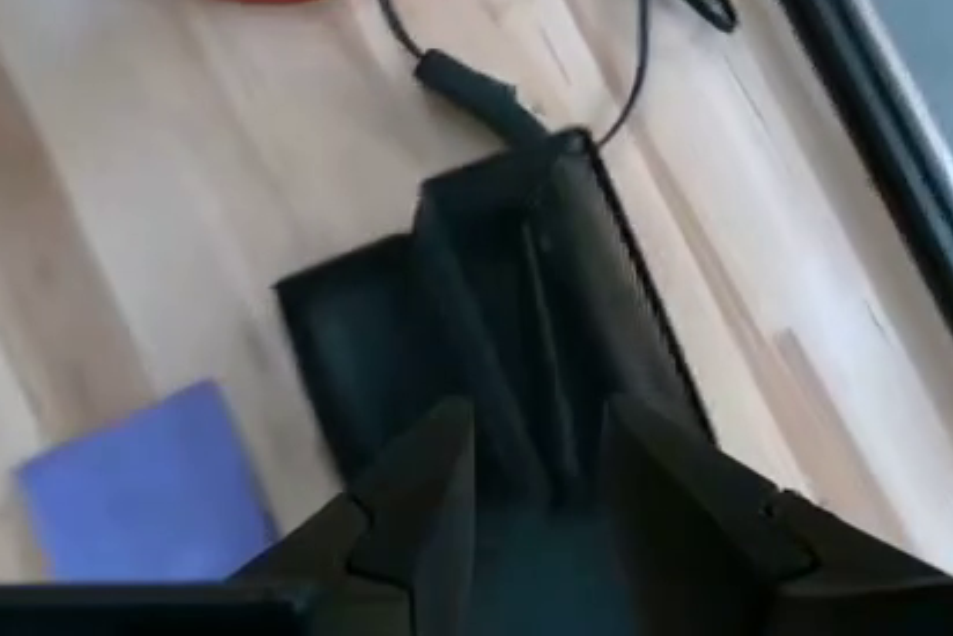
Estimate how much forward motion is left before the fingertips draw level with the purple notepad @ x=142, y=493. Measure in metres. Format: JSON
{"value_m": 0.141}
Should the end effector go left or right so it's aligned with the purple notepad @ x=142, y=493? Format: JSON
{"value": "left"}
